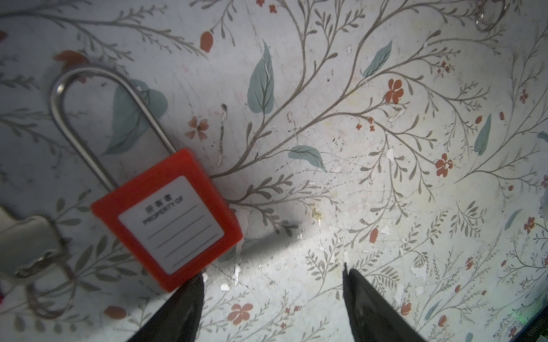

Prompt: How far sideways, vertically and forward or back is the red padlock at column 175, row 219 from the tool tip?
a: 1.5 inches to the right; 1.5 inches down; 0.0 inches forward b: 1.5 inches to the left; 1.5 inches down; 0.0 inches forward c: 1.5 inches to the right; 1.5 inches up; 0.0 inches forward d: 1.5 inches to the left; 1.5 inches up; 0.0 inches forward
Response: d: 1.5 inches to the left; 1.5 inches up; 0.0 inches forward

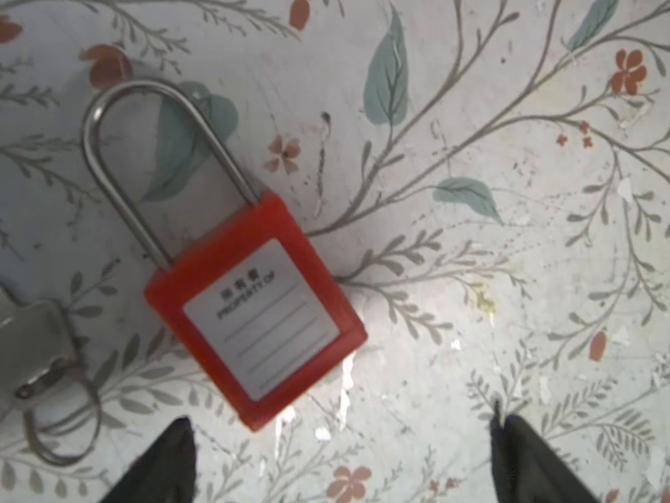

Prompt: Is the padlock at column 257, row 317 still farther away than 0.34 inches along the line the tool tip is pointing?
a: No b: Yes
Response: b: Yes

